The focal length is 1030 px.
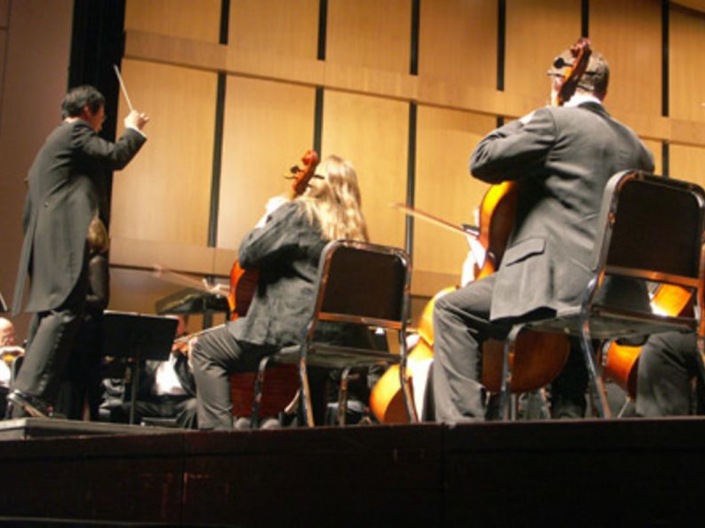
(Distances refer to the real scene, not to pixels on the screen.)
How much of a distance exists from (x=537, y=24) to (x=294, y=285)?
549 centimetres

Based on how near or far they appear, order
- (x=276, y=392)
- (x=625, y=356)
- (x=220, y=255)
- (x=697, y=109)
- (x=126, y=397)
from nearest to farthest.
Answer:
(x=625, y=356), (x=276, y=392), (x=126, y=397), (x=220, y=255), (x=697, y=109)

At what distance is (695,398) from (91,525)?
68.0 inches

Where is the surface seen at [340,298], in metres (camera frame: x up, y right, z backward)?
(-0.11, -0.04, -3.32)

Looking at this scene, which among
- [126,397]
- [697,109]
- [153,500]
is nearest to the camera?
[153,500]

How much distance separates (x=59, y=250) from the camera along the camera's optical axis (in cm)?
376

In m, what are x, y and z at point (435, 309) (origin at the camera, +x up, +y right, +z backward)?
(-0.13, 0.23, -2.90)

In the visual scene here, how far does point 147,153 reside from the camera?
744 cm

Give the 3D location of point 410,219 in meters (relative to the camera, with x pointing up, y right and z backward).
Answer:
(0.35, 0.45, -8.02)

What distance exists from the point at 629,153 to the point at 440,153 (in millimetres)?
5286

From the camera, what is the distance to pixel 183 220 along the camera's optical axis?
24.5 ft

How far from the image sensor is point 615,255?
255cm

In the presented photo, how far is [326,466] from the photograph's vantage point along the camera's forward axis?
1.99 meters

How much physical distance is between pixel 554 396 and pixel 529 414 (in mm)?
789

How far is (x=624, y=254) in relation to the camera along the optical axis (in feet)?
8.41

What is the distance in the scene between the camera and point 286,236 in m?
3.70

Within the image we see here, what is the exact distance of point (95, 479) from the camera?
248cm

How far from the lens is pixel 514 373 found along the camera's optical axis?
10.0 ft

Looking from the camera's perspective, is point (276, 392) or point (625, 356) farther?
point (276, 392)

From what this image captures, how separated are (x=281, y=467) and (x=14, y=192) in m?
5.36

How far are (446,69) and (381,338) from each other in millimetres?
4729

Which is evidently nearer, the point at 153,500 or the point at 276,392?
the point at 153,500
